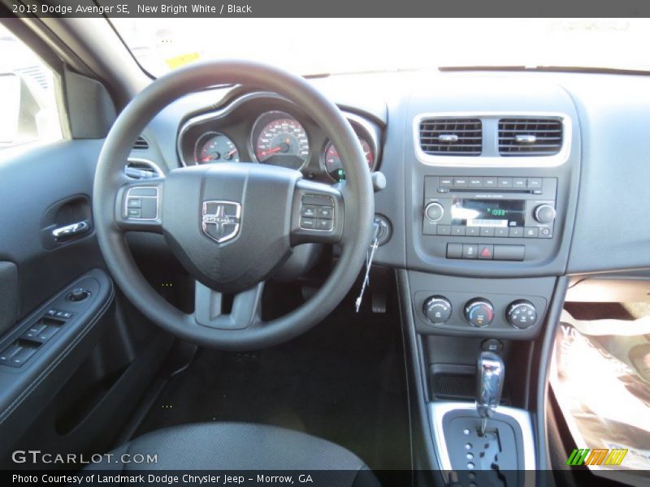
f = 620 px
Held next to each other, which is bigger, the instrument cluster or the chrome trim strip at (494, 158)? Tell me briefly. Answer: The bigger one is the instrument cluster.
Does the steering wheel measure less than 9 inches from side to side? (yes/no) Answer: no
What's the grasp width for the gear shift lever? Tell me briefly. Answer: About 1.7 inches across.
Quick one: depth of the instrument cluster? Tell me briefly. Answer: 43.5 inches or so.
Can you tell how far the steering wheel is from the camera? Tell me briefly. Answer: It's roughly 33.4 inches from the lens.
